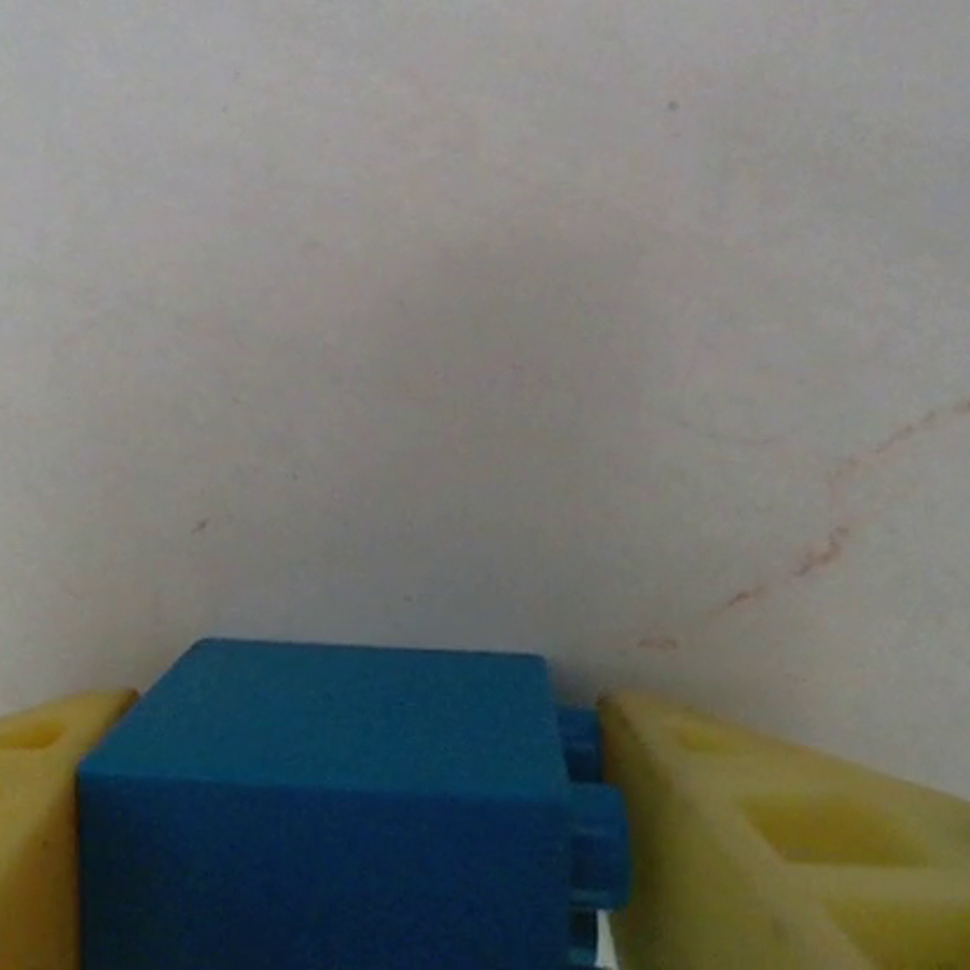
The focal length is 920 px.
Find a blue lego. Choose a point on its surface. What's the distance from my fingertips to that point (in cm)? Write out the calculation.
Where the fingertips would meet: at (368, 737), depth ≈ 9.4 cm
Blue lego: at (300, 807), depth ≈ 6.9 cm
Forward = object depth - fingertip depth = 6.9 - 9.4 = -2.5 cm
Right of the fingertips ≈ -0.6 cm
Down from the fingertips ≈ -0.4 cm
Straight-line distance = √(forward² + right² + down²) = √((-2.5)² + (-0.6)² + (-0.4)²) = 2.6 cm
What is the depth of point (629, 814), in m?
0.080
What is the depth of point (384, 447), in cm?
9.8
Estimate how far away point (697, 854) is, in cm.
6.6
